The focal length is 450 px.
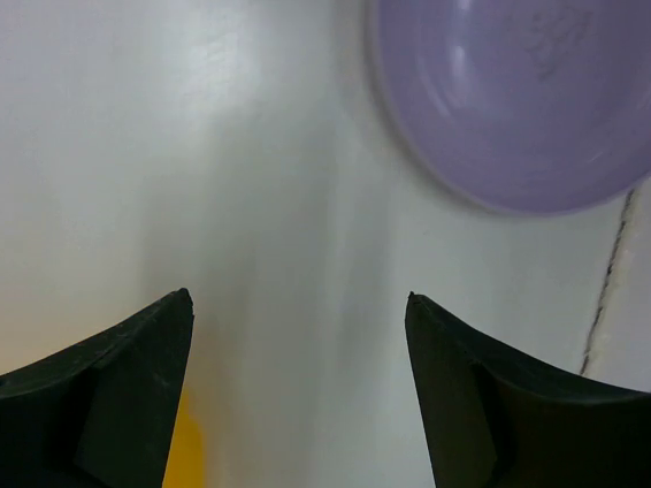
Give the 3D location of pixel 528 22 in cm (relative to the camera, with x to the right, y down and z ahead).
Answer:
(10.6, -11.5, 23.5)

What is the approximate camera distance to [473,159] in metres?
0.241

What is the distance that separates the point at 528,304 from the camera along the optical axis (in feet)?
0.919

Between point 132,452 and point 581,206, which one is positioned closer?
point 132,452

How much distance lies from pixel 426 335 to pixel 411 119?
0.143 metres

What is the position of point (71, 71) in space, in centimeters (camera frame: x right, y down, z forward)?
(-11.9, -8.1, 21.0)

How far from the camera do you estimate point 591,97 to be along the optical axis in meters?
0.248

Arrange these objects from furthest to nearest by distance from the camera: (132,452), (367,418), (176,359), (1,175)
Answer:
(367,418), (1,175), (176,359), (132,452)

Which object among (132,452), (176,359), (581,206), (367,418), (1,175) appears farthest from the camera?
(367,418)

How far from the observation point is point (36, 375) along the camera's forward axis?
80 mm

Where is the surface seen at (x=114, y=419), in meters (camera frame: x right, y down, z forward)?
(-0.043, 0.036, 0.091)

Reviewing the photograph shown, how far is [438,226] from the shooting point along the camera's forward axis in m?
0.258

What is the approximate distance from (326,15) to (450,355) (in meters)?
0.186

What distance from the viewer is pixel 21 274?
227 mm

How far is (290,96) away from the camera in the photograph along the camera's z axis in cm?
22.9

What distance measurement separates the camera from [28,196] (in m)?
0.219

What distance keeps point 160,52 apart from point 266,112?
0.186 ft

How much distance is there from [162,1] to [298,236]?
5.14 inches

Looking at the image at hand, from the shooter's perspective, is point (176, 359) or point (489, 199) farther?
point (489, 199)

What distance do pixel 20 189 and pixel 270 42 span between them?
0.143m

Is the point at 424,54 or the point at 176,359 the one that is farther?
the point at 424,54

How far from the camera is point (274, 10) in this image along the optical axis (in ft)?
0.716

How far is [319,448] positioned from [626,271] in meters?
0.221
